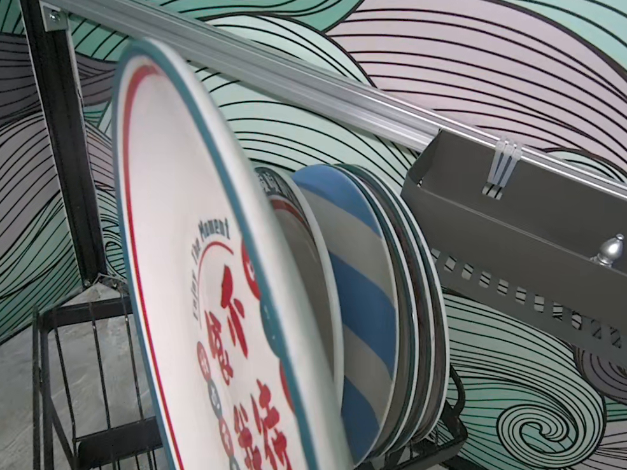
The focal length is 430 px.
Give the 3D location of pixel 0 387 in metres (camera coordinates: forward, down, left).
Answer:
(0.551, 0.179, 0.382)

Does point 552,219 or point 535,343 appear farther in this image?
point 535,343

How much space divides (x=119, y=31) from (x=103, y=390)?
391 millimetres

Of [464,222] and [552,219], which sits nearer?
[464,222]

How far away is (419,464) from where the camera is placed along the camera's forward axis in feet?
0.913

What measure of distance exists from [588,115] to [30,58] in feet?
2.047

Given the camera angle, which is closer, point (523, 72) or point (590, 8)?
point (590, 8)

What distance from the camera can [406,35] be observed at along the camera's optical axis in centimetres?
40.1

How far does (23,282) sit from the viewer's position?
66.5 cm

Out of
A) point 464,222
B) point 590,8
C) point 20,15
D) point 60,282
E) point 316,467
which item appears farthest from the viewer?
point 60,282

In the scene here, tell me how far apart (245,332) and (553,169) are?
317 millimetres

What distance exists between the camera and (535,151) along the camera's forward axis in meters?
0.370

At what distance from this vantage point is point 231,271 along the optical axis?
0.458 feet

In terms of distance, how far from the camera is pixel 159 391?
0.753ft

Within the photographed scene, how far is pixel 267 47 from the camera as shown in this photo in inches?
18.34

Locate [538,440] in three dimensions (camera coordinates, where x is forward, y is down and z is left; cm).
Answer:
(51.0, 25.0, -29.4)

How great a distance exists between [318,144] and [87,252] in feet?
1.509

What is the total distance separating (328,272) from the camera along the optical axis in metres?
0.215

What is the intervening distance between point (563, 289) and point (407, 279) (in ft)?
0.377

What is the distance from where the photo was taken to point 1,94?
0.564 meters

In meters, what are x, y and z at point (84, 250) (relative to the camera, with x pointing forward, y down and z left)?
(0.729, 0.028, 0.363)

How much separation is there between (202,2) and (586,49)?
0.368 metres

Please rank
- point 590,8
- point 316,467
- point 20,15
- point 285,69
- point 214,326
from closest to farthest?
point 316,467 < point 214,326 < point 590,8 < point 285,69 < point 20,15
